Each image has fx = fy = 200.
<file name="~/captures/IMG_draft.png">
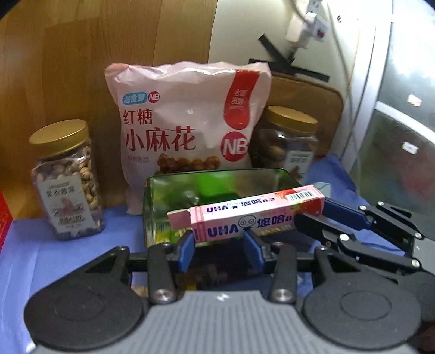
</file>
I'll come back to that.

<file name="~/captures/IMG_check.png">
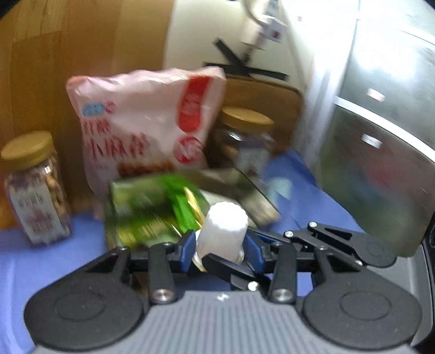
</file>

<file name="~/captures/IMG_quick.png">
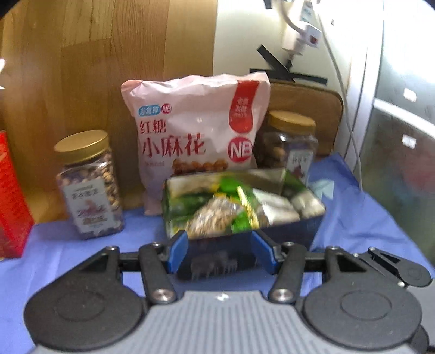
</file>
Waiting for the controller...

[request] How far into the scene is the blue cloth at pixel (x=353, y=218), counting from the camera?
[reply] Roughly 34.5 centimeters.
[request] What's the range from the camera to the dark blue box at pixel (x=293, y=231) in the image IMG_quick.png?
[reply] The dark blue box at pixel (x=293, y=231) in the image IMG_quick.png sits about 23.9 centimeters away.
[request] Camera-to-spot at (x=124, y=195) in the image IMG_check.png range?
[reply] It's 25.3 centimeters away.
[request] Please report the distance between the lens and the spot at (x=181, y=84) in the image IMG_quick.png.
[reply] The depth is 27.0 centimeters.
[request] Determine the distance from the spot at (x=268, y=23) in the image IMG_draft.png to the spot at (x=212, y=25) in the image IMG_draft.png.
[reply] I get 10.8 centimeters.
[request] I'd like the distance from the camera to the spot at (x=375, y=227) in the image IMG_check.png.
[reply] About 42.1 centimeters.
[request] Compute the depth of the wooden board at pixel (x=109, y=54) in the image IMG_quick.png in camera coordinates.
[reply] Somewhere near 22.8 centimeters.
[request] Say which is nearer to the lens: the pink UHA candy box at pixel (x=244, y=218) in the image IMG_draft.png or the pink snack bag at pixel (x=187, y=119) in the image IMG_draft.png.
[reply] The pink UHA candy box sits closer.
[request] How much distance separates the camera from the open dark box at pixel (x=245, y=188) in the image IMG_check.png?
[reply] Maybe 30.7 centimeters.
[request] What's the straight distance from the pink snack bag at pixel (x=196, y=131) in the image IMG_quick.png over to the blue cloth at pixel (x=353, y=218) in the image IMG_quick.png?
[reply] Somewhere around 34.2 centimeters.
